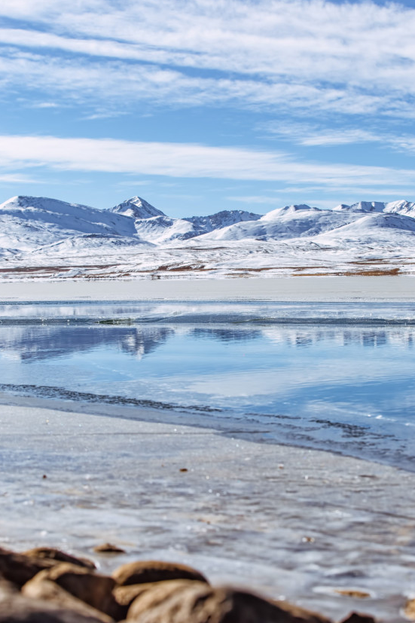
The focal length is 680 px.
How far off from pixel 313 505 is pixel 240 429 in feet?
8.63

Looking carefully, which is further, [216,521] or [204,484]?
[204,484]

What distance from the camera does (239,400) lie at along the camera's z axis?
9.32m

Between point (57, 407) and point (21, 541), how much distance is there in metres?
4.79

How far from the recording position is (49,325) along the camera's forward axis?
21.5 metres

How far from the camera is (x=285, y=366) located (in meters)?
12.2

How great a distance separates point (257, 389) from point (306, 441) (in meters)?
2.96

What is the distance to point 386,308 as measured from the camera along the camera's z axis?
971 inches

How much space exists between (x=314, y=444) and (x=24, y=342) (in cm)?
1131

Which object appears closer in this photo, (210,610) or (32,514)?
(210,610)

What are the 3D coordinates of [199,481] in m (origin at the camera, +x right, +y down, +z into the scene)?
(-0.06, 1.42, 5.66)

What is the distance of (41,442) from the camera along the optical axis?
23.3ft

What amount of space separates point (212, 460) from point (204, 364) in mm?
6299

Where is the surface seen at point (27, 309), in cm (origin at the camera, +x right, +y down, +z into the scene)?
(-756, -6, 2847)

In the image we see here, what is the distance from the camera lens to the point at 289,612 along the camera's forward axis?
9.89 feet

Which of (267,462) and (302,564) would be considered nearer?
(302,564)

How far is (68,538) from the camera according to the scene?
14.4 feet

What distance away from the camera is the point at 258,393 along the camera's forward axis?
31.9 feet

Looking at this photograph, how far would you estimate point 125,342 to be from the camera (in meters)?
16.4

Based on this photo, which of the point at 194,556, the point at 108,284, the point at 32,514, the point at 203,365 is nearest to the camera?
the point at 194,556

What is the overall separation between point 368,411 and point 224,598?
590 centimetres

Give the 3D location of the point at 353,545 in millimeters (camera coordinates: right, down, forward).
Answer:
(920, 1474, 4267)

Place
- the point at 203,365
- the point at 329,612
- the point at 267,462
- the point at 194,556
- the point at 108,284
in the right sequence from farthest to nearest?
the point at 108,284, the point at 203,365, the point at 267,462, the point at 194,556, the point at 329,612
